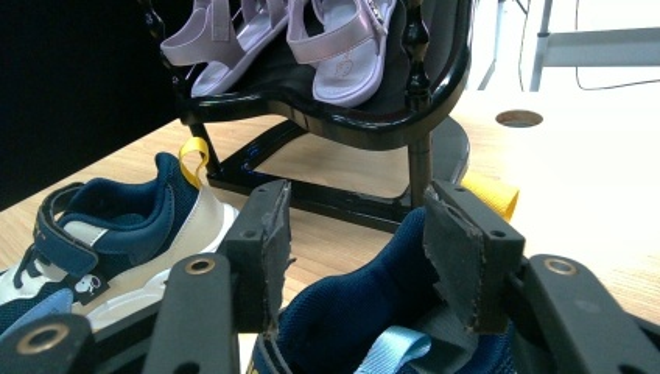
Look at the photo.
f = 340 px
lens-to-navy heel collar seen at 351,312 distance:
14.5 cm.
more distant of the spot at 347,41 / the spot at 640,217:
The spot at 640,217.
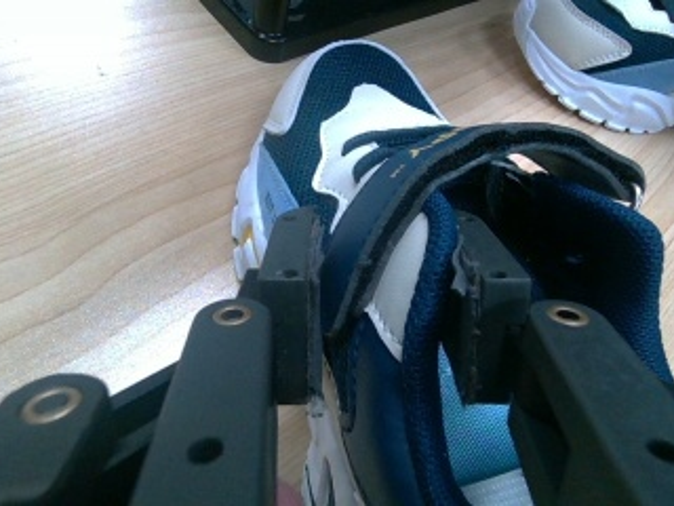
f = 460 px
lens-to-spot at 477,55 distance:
28.4 cm.
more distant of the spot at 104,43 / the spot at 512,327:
The spot at 104,43.
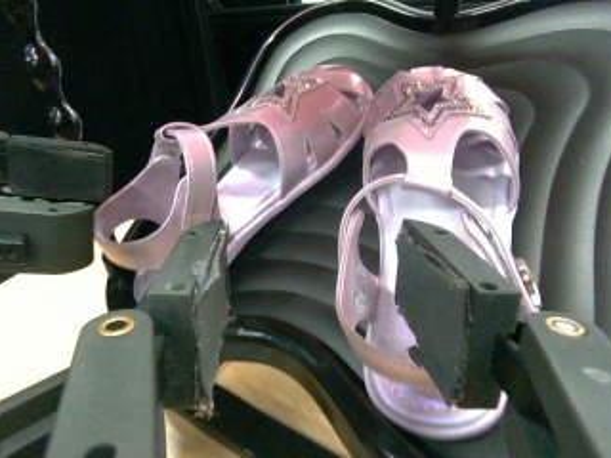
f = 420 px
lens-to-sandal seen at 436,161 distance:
17.0 cm.
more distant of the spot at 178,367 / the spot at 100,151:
The spot at 100,151.
